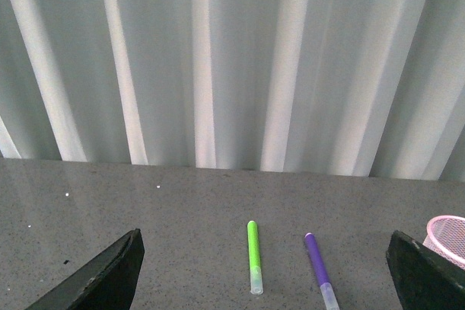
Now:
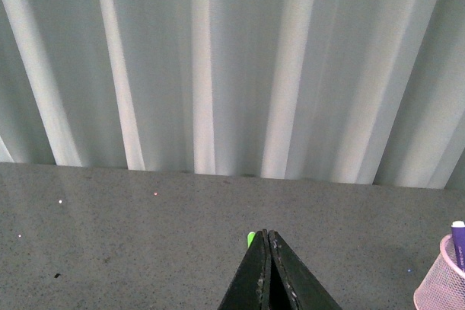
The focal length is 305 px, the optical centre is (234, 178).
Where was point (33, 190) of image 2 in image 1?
[41, 184]
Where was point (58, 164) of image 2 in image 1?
[64, 159]
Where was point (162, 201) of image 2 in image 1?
[165, 193]
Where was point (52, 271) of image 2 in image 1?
[61, 258]
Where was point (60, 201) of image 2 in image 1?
[67, 194]
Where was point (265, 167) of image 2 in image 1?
[265, 161]
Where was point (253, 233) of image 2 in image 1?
[252, 222]
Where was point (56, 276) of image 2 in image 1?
[65, 262]
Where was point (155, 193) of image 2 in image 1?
[158, 186]
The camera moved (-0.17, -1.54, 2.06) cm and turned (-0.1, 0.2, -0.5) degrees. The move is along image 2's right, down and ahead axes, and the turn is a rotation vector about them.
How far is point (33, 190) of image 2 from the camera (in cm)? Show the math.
Match in image 1: (41, 184)
Lens distortion: small
With the camera's turn undone = (41, 184) rotated by (0.1, -0.2, 0.5) degrees = (39, 182)
Disparity in y = 182 - 190 = -8 px, too small to triangulate
Depth by eye ≈ 57.4 cm
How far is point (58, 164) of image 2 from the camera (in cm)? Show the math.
Match in image 1: (64, 159)
Lens distortion: small
With the camera's turn undone = (64, 159) rotated by (0.1, -0.2, 0.5) degrees = (63, 157)
Disparity in y = 157 - 164 = -7 px, too small to triangulate
Depth by eye ≈ 65.8 cm
